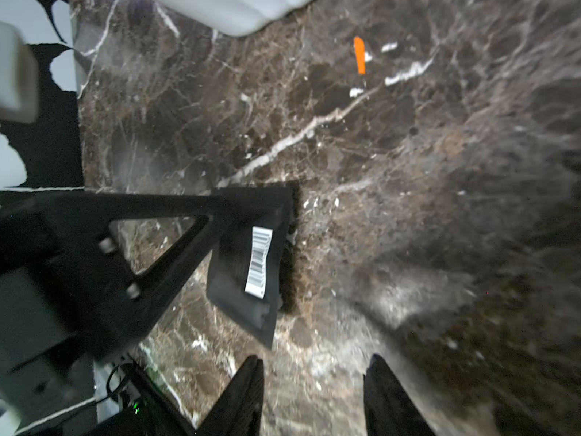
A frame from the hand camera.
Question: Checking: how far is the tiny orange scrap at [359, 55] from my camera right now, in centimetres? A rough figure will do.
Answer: Depth: 11 cm.

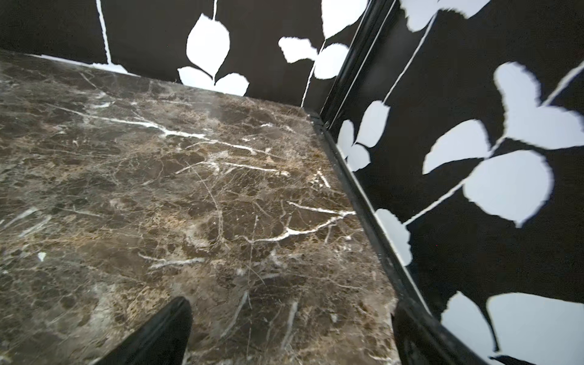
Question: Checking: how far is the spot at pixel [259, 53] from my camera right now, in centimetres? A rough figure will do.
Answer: Depth: 40 cm.

